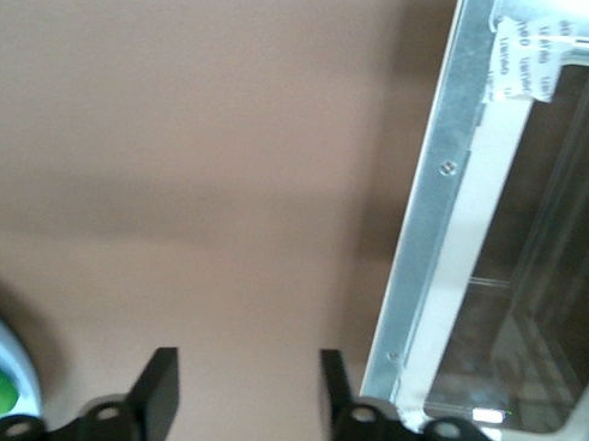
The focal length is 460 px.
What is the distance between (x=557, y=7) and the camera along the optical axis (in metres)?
0.18

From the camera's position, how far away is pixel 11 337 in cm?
31.5

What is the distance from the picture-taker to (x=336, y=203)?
10.44 inches

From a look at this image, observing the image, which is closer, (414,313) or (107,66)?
(107,66)

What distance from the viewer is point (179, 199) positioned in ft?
0.88

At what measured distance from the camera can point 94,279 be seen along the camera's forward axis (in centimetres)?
29.9

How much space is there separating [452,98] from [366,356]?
0.640 ft

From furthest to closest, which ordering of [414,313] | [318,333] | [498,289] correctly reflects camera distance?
[318,333], [498,289], [414,313]

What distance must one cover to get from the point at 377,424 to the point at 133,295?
237 millimetres

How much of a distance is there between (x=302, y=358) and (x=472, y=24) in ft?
0.78

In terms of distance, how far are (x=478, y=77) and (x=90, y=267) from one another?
0.25 meters

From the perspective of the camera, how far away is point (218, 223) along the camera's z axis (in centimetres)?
27.4

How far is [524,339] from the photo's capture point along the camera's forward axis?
0.31 meters

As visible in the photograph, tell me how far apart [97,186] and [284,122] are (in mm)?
116

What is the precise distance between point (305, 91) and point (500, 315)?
19.4 centimetres

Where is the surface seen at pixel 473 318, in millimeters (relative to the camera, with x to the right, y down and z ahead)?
(116, 64, 305)

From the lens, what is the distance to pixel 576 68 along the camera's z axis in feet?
0.74

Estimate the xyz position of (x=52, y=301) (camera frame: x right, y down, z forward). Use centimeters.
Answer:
(-16.4, 5.5, 31.0)

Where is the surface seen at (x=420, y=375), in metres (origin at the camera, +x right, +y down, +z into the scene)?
(0.076, 0.094, 0.284)

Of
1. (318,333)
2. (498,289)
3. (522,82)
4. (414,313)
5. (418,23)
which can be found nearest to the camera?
(522,82)

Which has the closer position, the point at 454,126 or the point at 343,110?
the point at 454,126

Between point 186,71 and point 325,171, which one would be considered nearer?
point 186,71

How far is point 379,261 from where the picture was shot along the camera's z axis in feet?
0.94
